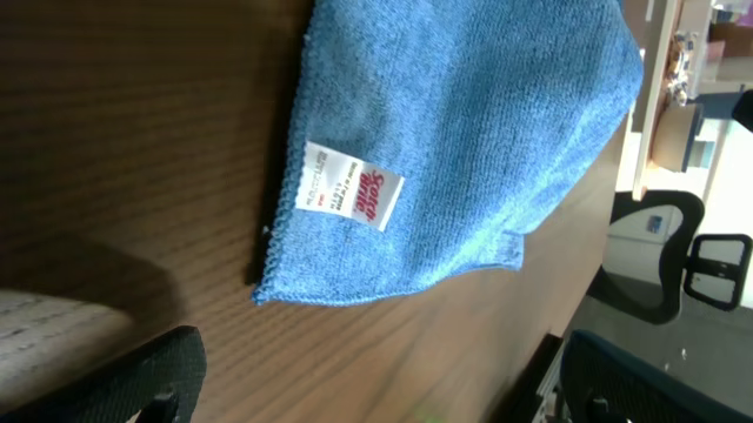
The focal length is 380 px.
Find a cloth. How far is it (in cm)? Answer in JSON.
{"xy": [472, 93], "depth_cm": 17.5}
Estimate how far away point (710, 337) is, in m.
2.680
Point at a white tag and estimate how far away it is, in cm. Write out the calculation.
Location: (348, 188)
Edge pixels: (340, 215), (355, 159)
Apparent size = sqrt((355 - 340)^2 + (215 - 159)^2) = 58 px
Actual size: about 2.0 cm
Distance = focal length * actual size / apparent size = 380 * 2.0 / 58 = 13.1 cm
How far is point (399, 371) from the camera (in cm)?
20.5
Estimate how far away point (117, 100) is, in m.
0.082
